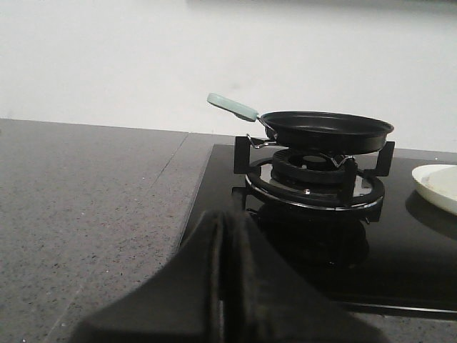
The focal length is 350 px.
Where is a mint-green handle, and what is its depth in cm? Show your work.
Pixel: (246, 113)
Edges: (208, 96), (256, 118)
Size in pixels = √((256 - 208)² + (118 - 96)²) = 53 px
True size ≈ 5.8 cm
Distance from the camera = focal length · true size / size in pixels = 350 · 5.8 / 53 = 38.3 cm
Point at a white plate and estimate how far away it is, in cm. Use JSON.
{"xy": [435, 180], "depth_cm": 50.5}
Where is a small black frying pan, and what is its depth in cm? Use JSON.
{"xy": [335, 133], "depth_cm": 37.4}
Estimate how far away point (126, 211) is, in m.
0.380
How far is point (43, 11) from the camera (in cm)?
68.8
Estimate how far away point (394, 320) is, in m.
0.242
